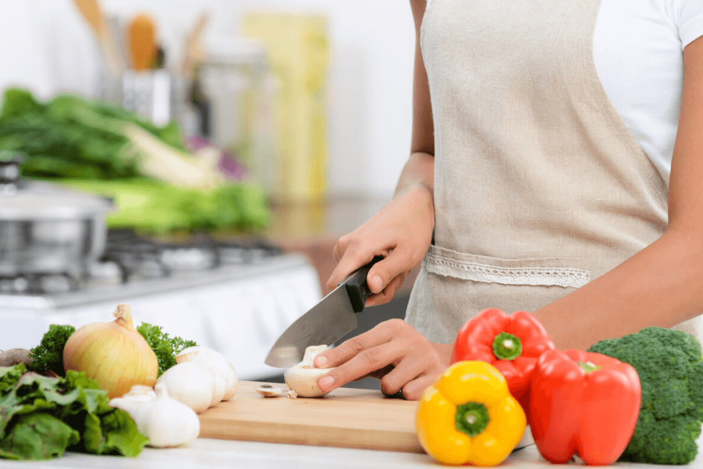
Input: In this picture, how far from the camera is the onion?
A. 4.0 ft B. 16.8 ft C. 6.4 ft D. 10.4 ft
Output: A
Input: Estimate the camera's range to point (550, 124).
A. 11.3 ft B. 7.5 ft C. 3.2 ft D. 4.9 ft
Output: D
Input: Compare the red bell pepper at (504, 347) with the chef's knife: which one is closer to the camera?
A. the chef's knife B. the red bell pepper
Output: B
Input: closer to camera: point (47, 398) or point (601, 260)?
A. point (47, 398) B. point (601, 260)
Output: A
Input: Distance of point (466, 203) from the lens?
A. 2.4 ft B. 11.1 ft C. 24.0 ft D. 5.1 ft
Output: D
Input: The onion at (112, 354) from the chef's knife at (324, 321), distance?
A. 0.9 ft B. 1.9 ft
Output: A
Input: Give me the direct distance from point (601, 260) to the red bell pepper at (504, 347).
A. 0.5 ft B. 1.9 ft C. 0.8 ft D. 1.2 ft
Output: D
